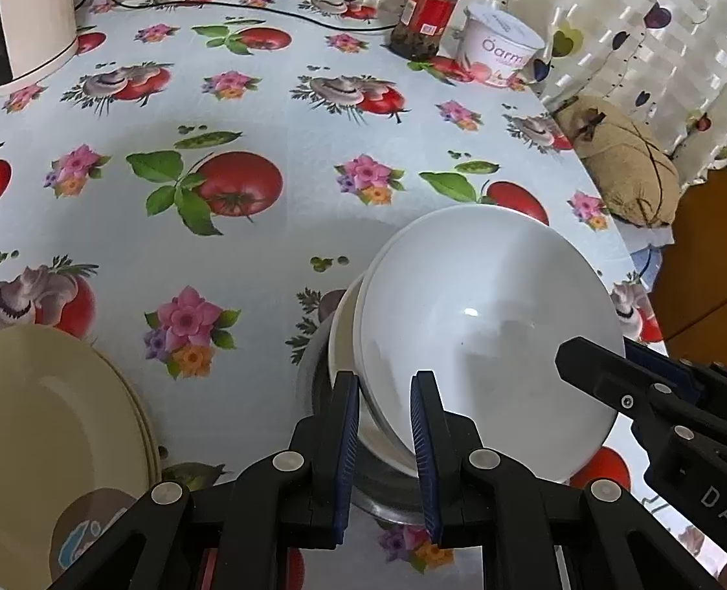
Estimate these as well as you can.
farther one between the point at (678, 444) and the point at (487, 218): point at (487, 218)
the point at (678, 444) distance from the point at (164, 165) (cm): 34
farther from lens, the point at (164, 165) or the point at (134, 59): point at (134, 59)
the point at (230, 113) vs the point at (81, 222) depth delta (cm): 8
